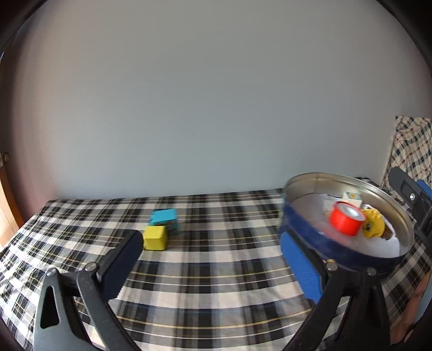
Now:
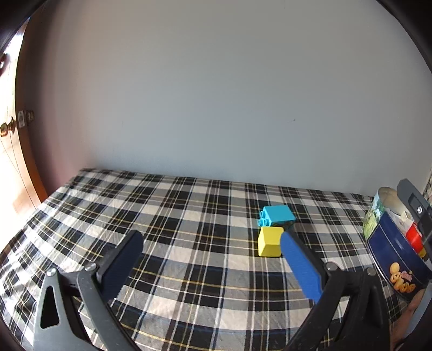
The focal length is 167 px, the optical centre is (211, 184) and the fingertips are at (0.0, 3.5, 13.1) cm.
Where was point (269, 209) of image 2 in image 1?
[157, 213]
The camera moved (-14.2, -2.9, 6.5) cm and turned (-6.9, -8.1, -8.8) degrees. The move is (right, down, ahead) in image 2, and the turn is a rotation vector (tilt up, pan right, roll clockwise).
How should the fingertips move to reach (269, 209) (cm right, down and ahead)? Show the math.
Match in image 1: (157, 213)
Lens distortion: too large to triangulate
Depth ≈ 21.6 cm
Right of the camera ≈ 7.8 cm
Down from the camera ≈ 3.4 cm
From the fingertips = (right, down, depth) - fingertips = (7.8, 3.4, 21.6) - (0.0, 3.5, 13.1) = (7.8, -0.1, 8.5) cm
Between the fingers? no
